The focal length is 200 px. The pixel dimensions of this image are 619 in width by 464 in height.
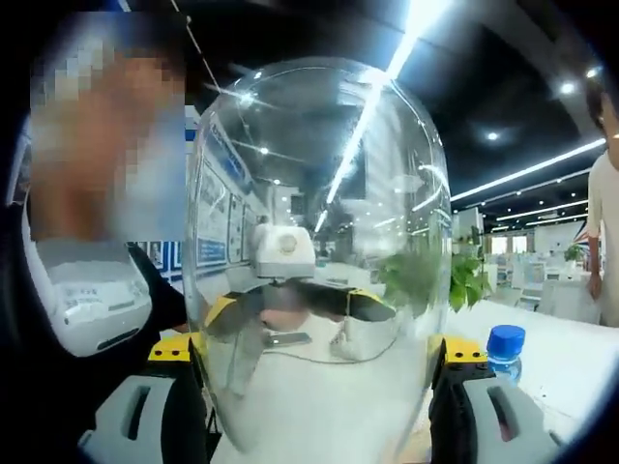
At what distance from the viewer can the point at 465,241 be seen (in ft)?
11.757

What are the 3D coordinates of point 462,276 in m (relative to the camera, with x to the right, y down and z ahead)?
(0.406, 0.111, 0.465)

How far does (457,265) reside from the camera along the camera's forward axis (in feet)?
1.593

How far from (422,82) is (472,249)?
10.382 feet

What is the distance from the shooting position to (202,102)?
5.654 feet

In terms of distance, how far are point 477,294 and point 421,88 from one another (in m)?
2.458

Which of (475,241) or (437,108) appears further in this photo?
(475,241)

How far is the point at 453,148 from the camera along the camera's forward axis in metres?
2.598

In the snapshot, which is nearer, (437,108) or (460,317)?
(460,317)

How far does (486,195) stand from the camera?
3.513m

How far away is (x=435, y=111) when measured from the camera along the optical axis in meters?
2.025

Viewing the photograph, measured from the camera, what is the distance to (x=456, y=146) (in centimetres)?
251.1

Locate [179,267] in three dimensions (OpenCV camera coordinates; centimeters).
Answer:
(-140.3, 30.0, 171.5)

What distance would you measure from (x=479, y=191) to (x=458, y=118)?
236.1 centimetres

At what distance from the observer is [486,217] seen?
4216 mm

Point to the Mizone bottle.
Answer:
[505,350]

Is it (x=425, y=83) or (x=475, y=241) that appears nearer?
(x=425, y=83)

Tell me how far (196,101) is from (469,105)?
10.935 ft
